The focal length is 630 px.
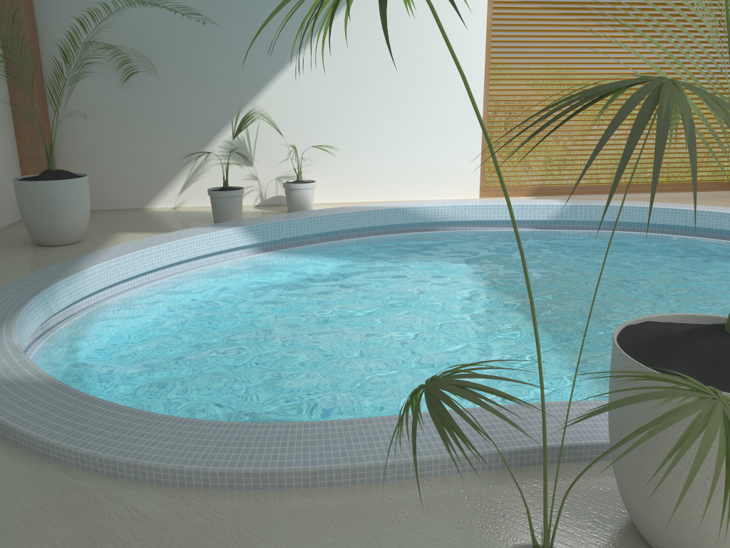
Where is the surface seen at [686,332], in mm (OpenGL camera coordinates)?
(968, -175, -1906)

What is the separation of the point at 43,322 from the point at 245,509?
2.91m

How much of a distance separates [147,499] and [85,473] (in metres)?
0.33

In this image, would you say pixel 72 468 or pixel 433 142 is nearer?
pixel 72 468

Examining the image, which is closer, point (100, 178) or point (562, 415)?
point (562, 415)

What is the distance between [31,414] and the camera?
269cm

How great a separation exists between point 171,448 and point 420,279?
3.69 m

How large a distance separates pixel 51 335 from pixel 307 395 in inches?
84.7

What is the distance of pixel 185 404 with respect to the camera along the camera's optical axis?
3.49 meters

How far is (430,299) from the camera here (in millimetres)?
5264

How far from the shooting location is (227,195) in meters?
7.06

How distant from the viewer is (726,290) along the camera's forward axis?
5.46 metres

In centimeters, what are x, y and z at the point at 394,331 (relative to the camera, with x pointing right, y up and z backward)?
(21, -41, -455)

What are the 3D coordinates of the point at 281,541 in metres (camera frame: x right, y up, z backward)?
(-0.27, -0.86, -2.03)

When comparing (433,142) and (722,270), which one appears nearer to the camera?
(722,270)

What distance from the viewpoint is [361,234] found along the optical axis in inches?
301

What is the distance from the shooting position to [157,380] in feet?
12.4

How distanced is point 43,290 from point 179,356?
3.78 ft

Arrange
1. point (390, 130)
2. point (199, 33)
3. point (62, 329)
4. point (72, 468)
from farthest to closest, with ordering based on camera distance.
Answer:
point (390, 130)
point (199, 33)
point (62, 329)
point (72, 468)

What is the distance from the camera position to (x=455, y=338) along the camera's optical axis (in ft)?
14.5

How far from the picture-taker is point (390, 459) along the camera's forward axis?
2.34 meters

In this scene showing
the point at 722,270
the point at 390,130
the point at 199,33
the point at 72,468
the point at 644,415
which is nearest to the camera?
the point at 644,415

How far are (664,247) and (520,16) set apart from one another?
10039 mm
